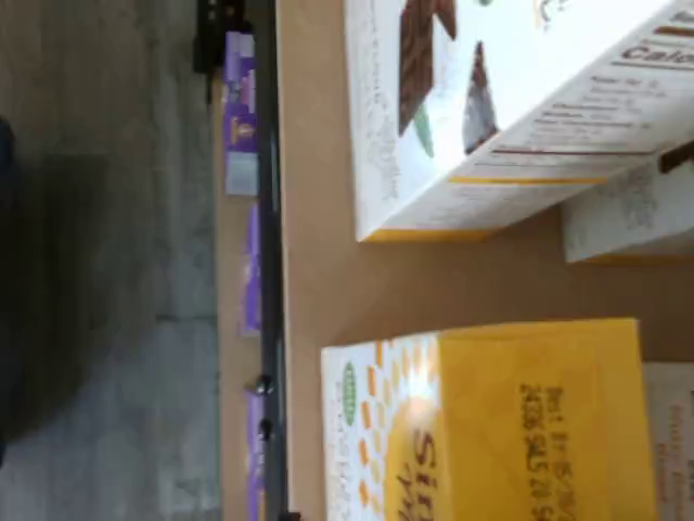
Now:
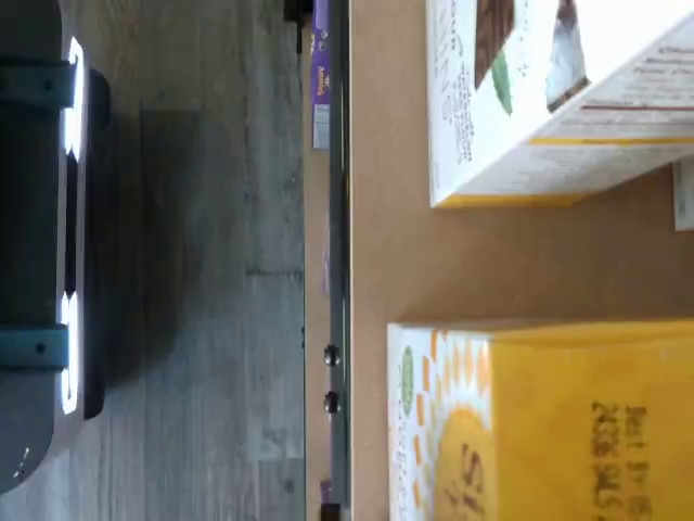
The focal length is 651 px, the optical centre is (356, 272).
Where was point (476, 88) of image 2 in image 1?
[400, 136]
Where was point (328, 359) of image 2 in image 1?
[261, 388]
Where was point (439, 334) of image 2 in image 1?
[385, 343]
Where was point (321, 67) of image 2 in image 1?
[235, 117]
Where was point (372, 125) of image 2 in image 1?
[302, 168]
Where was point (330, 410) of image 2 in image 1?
[264, 438]
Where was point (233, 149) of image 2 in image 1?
[143, 194]
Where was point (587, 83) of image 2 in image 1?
[496, 131]
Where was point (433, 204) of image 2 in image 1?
[359, 239]
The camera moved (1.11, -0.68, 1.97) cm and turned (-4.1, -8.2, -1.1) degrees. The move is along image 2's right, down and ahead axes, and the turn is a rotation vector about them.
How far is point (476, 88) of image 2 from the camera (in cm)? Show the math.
Same point in image 1: (400, 136)
Lens distortion: small
Corrected for the turn = (400, 136) rotated by (4.1, 8.2, 1.1) degrees = (500, 85)
Shift in x = 500 - 476 = 24 px
Pixels from centre = 500 - 356 = 144 px
Depth = (focal length * move right - pixels from centre * move ahead) / shift = (651 * 1.11 - 144 * 1.97) / 24 = (722.61 - 283.68) / 24 = 438.93 / 24 = 18.3 cm
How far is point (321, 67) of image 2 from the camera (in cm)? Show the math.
Same point in image 1: (235, 117)
Lens distortion: small
Corrected for the turn = (235, 117) rotated by (4.1, 8.2, 1.1) degrees = (332, 68)
Shift in x = 332 - 321 = 11 px
Pixels from centre = 332 - 356 = -24 px
Depth = (focal length * move right - pixels from centre * move ahead) / shift = (651 * 1.11 - (-24) * 1.97) / 11 = (722.61 - (-47.28)) / 11 = 769.89 / 11 = 70.0 cm
